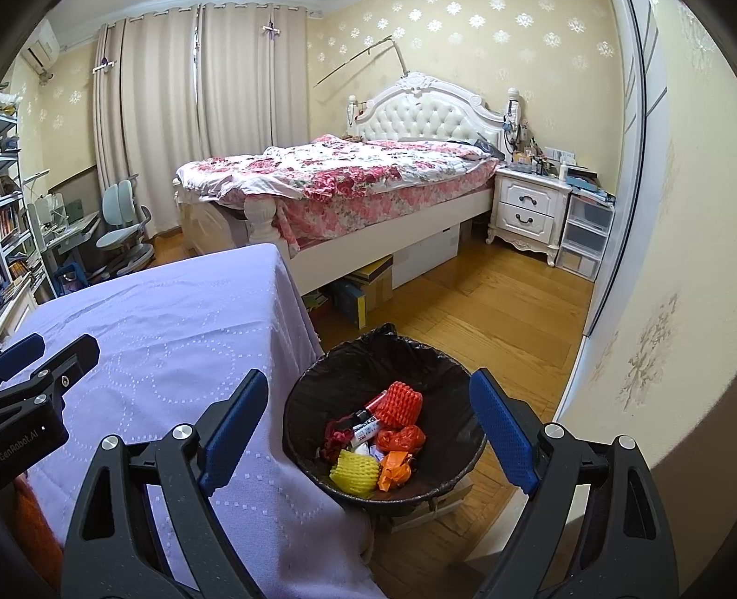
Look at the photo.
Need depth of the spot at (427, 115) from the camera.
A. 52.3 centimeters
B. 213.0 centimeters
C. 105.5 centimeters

B

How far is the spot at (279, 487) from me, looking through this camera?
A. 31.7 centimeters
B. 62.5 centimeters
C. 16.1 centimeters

C

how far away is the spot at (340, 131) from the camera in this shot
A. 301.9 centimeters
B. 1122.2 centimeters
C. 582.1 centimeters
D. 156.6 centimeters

A

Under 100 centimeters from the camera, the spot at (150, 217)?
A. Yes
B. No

B

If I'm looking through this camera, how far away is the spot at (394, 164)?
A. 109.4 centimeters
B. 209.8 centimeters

A

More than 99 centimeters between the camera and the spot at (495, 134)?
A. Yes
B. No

A

